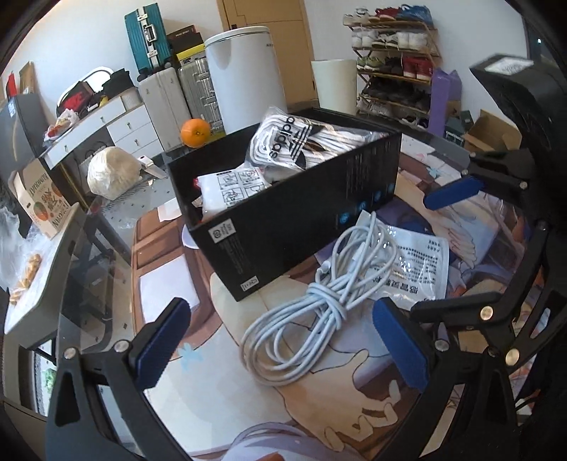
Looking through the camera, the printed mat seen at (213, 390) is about 107 mm away.
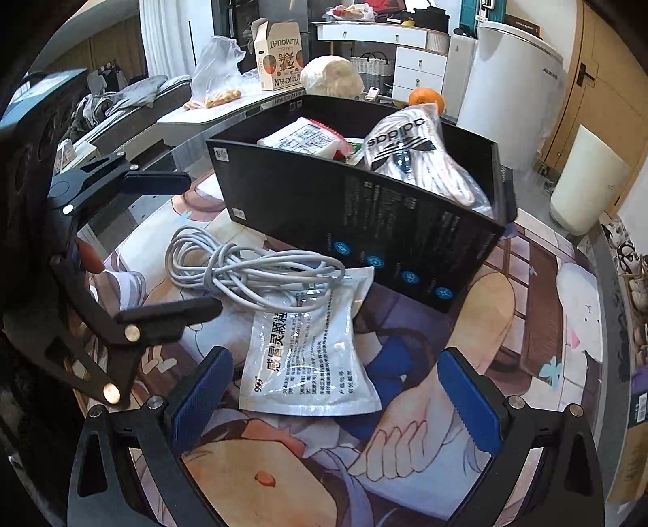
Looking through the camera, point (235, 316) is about 140 mm away.
